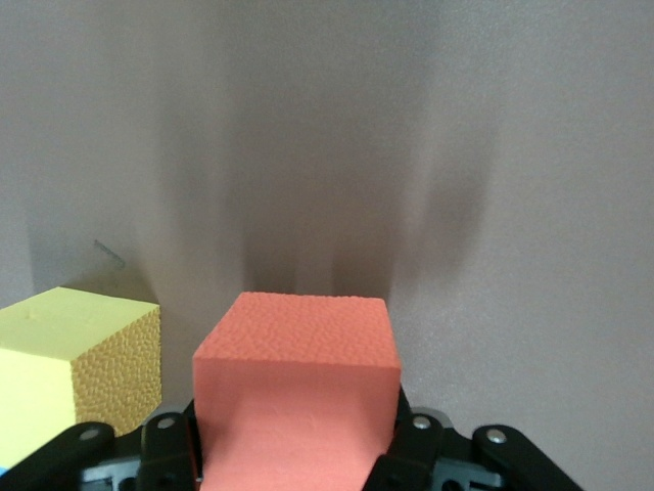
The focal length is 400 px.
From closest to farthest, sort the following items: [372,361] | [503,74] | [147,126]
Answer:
[372,361] → [503,74] → [147,126]

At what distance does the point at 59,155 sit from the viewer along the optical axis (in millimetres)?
196

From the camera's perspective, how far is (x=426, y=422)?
0.373 ft

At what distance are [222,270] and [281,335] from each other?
0.082 metres

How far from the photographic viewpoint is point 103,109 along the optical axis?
0.611 ft

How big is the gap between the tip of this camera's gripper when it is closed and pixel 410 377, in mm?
56

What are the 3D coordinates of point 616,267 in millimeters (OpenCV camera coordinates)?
(120, 7, 164)

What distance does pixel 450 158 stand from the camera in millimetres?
165

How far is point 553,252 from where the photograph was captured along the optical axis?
0.547 feet

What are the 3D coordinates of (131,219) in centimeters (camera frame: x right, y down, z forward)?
(-10.0, -1.5, 19.8)

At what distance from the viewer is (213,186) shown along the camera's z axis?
0.186 m

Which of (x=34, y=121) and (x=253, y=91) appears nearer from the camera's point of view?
(x=253, y=91)

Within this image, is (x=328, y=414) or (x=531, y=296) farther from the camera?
(x=531, y=296)

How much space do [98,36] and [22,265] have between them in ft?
0.424

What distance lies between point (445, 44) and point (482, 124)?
0.035m

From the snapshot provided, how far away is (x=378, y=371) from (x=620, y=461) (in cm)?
15.7

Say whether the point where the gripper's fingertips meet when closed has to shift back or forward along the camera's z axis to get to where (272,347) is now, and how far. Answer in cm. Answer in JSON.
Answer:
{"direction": "back", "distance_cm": 4.7}

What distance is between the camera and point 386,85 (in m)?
0.162

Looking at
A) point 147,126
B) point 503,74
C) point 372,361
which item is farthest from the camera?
point 147,126

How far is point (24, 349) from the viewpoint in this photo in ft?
0.513

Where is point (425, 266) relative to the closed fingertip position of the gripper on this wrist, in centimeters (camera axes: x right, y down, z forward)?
(5.3, -5.5, 1.3)

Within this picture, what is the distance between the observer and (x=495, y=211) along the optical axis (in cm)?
16.7

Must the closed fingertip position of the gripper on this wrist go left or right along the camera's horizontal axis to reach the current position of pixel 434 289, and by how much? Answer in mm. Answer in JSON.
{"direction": "right", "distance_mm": 58}

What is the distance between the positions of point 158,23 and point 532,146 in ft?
0.549

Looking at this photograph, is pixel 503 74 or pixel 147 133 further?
pixel 147 133

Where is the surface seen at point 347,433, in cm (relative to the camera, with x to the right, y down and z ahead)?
(0.5, 5.2, 11.2)
